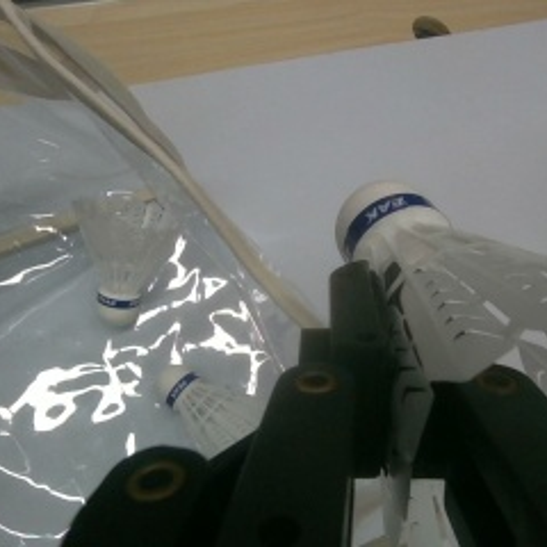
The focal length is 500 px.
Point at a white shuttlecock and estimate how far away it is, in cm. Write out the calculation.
Location: (128, 226)
Edges: (95, 264), (172, 245)
Apparent size = √((172 - 95)² + (264 - 245)²) = 79 px
Real size ≈ 5.4 cm
Depth = focal length × real size / apparent size = 500 × 5.4 / 79 = 34.2 cm
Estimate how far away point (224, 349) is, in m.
0.342
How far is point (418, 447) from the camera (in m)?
0.076
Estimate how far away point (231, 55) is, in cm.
45.0
